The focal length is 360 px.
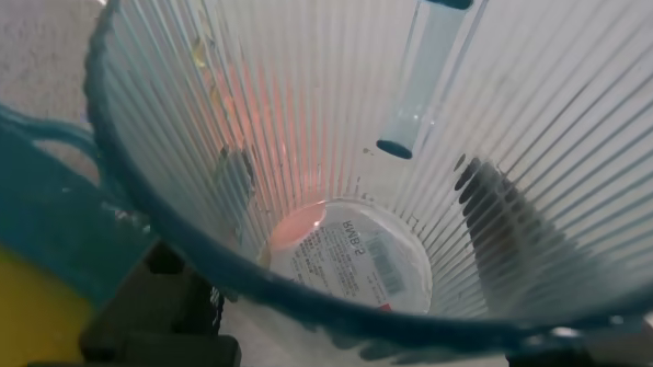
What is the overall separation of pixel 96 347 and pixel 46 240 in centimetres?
17.0

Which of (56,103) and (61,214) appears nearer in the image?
(61,214)

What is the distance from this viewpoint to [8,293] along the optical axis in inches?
7.06

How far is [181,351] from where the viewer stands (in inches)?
2.45

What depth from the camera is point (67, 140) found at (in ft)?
0.57

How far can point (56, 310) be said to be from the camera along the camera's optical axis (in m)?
0.19

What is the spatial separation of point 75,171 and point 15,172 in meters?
0.03

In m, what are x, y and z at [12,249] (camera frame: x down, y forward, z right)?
(0.035, 0.186, -0.168)

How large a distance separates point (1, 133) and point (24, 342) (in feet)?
0.34

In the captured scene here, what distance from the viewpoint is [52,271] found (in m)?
0.19

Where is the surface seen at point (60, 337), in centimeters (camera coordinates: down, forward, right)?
(8.1, 18.4, -14.0)

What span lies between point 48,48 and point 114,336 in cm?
31.0

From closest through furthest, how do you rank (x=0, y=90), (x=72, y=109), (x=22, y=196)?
(x=22, y=196) < (x=0, y=90) < (x=72, y=109)

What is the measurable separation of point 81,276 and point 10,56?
0.18 meters

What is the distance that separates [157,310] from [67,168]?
14.5cm

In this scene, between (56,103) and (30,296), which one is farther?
(56,103)

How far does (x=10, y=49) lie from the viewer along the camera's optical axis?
25.4 centimetres

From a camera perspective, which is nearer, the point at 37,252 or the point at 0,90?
the point at 37,252

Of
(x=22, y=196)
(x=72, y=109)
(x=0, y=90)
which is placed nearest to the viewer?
(x=22, y=196)

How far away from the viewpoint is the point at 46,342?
0.18 metres

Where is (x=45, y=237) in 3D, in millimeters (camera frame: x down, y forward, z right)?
(29, 189, -152)

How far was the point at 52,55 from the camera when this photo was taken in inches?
10.84

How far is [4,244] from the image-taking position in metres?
0.18
